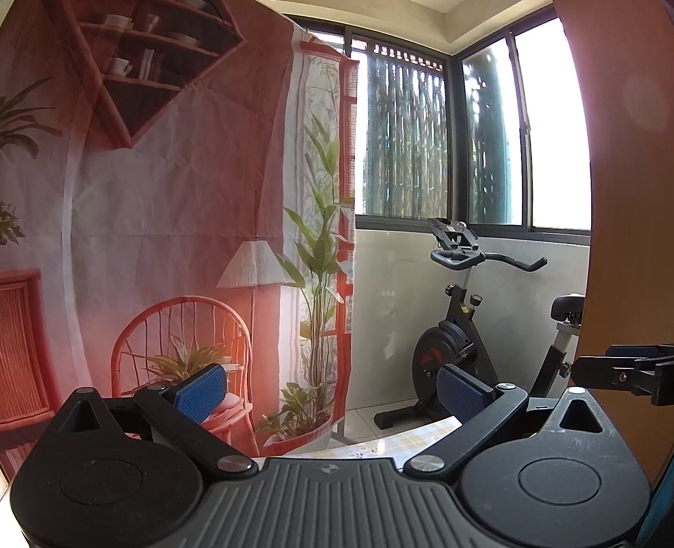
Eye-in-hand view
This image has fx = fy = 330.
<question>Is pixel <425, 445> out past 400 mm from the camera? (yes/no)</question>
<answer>Yes.</answer>
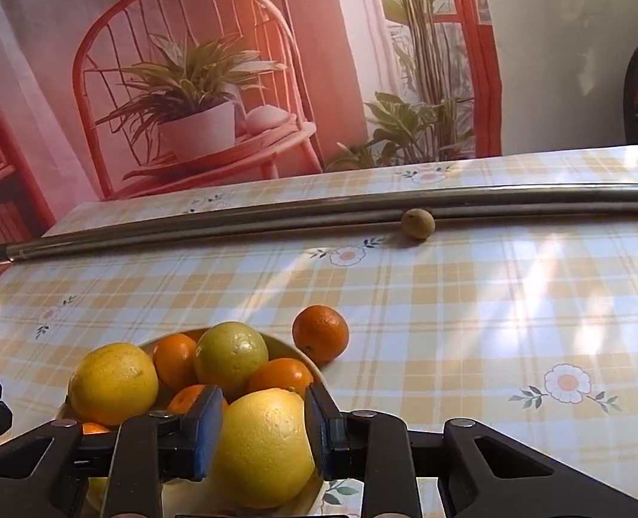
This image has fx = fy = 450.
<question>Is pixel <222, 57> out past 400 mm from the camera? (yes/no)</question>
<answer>Yes.</answer>
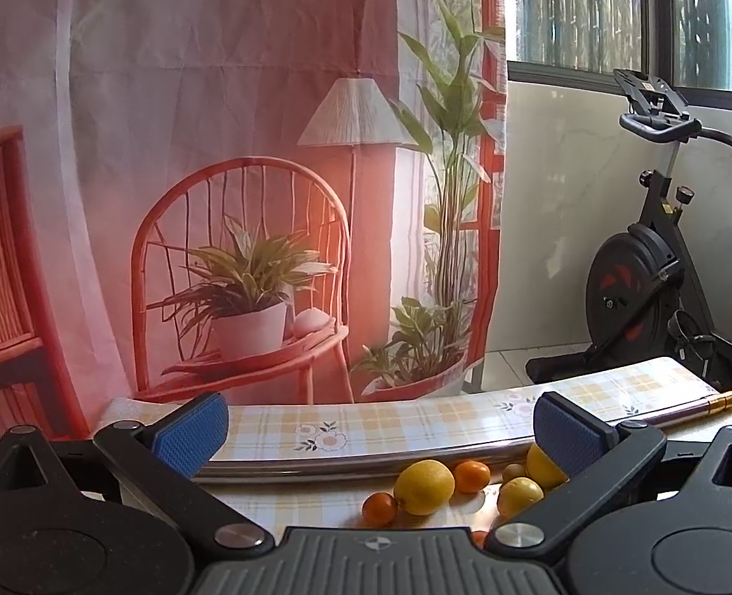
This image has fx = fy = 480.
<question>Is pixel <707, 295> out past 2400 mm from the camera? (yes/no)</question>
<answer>No.</answer>
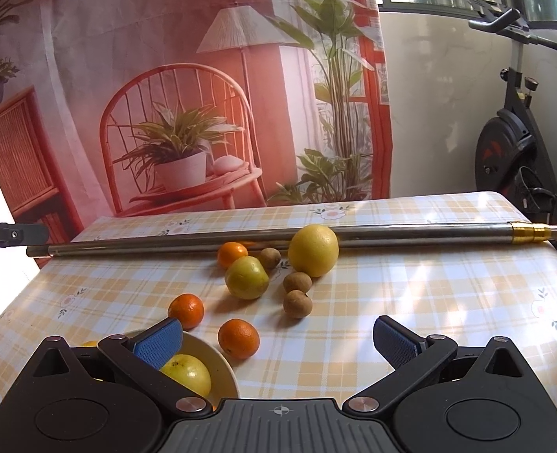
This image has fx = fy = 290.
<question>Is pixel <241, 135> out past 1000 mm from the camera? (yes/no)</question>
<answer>No.</answer>
